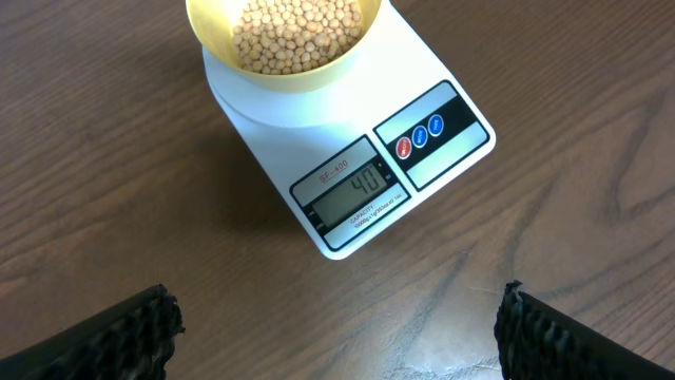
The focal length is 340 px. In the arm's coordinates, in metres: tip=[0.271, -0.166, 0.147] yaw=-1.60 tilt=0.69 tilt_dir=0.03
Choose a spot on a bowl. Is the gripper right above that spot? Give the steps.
Bowl: pixel (214, 15)
Where the gripper would land: (349, 287)
Gap right in the picture ≈ -0.084 m
Gap up in the picture ≈ 0.166 m
Picture right, in the arm's axes = (cos(yaw), sin(yaw)) = (cos(-1.60), sin(-1.60)) = (-0.029, -1.000)
Picture up, in the arm's axes = (-sin(yaw), cos(yaw)) = (1.000, -0.029)
Move = gap right × picture right + gap up × picture up = -0.084 × (-0.029, -1.000) + 0.166 × (1.000, -0.029) = (0.168, 0.079) m
Goal = tip + move = (0.271, -0.166) + (0.168, 0.079) = (0.439, -0.087) m
Distance to move = √(0.168² + 0.079²) = 0.186 m
Lined up (within 0.02 m)? 0.186 ≥ 0.02, so no
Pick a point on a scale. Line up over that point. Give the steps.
Scale: pixel (362, 143)
Where the gripper would land: (349, 287)
Gap right in the picture ≈ 0.009 m
Gap up in the picture ≈ 0.099 m
Picture right, in the arm's axes = (cos(yaw), sin(yaw)) = (cos(-1.60), sin(-1.60)) = (-0.029, -1.000)
Picture up, in the arm's axes = (-sin(yaw), cos(yaw)) = (1.000, -0.029)
Move = gap right × picture right + gap up × picture up = 0.009 × (-0.029, -1.000) + 0.099 × (1.000, -0.029) = (0.099, -0.012) m
Goal = tip + move = (0.271, -0.166) + (0.099, -0.012) = (0.370, -0.178) m
Distance to move = √(0.099² + (-0.012)²) = 0.100 m
Lined up before the move (within 0.02 m)? 0.100 ≥ 0.02, so no
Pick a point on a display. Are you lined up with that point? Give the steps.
Display: pixel (364, 185)
Where the gripper would land: (349, 287)
Gap right in the picture ≈ 0.010 m
Gap up in the picture ≈ 0.070 m
Picture right, in the arm's axes = (cos(yaw), sin(yaw)) = (cos(-1.60), sin(-1.60)) = (-0.029, -1.000)
Picture up, in the arm's axes = (-sin(yaw), cos(yaw)) = (1.000, -0.029)
Move = gap right × picture right + gap up × picture up = 0.010 × (-0.029, -1.000) + 0.070 × (1.000, -0.029) = (0.070, -0.012) m
Goal = tip + move = (0.271, -0.166) + (0.070, -0.012) = (0.341, -0.178) m
Distance to move = √(0.070² + (-0.012)²) = 0.071 m
Lined up (within 0.02 m)? 0.071 ≥ 0.02, so no
